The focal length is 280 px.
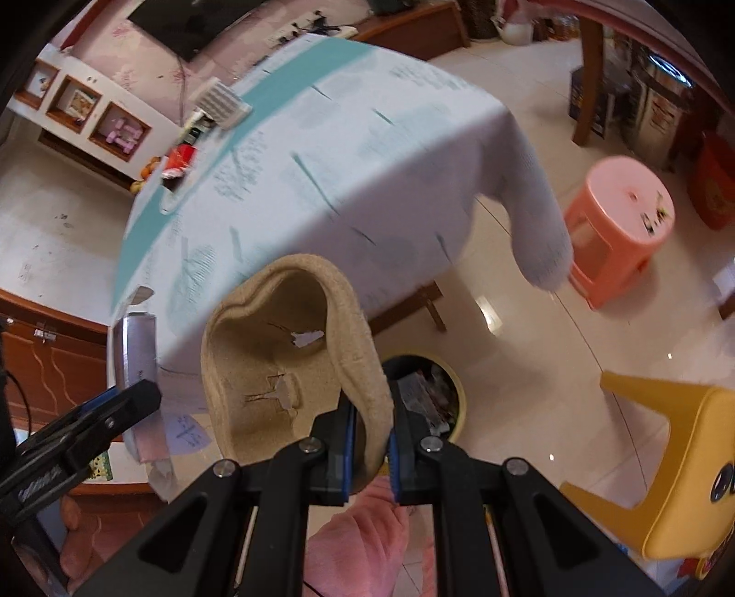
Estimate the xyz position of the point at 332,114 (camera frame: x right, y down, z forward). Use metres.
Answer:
(-0.033, -0.185, 0.208)

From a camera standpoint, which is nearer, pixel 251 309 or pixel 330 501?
pixel 330 501

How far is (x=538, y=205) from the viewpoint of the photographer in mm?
201

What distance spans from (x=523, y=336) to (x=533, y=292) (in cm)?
13.2

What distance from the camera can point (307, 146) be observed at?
0.680 ft

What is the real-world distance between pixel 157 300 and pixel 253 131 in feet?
0.782

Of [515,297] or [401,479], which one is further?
[515,297]

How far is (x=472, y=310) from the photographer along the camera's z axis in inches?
30.06

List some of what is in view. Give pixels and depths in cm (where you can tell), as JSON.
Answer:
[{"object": "yellow stool", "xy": [671, 463]}, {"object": "pink stool", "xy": [614, 225]}, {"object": "tan pulp cup holder", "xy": [272, 363], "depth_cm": 16.2}, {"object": "yellow-rimmed trash bin", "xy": [432, 391], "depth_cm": 67.8}]

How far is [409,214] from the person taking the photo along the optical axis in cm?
19.8

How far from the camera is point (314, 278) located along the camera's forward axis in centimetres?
12.0

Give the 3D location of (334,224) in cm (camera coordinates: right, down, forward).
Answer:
(-2.3, -6.2, 18.3)

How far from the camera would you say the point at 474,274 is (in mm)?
787

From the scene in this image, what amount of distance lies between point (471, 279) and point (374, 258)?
634mm

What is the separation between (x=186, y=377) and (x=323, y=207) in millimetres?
256

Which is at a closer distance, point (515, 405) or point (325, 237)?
point (325, 237)

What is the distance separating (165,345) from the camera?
23.6cm

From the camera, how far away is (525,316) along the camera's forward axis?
0.699m
